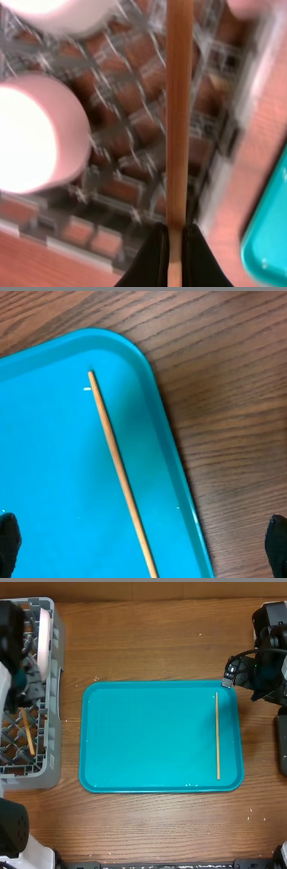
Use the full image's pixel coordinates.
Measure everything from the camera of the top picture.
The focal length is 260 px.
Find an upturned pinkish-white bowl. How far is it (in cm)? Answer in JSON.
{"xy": [23, 136], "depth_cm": 21.7}
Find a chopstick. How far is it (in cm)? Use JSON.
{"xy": [176, 103], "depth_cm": 7.3}
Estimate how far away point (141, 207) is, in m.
0.313
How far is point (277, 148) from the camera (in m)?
0.287
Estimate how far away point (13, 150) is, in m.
0.221
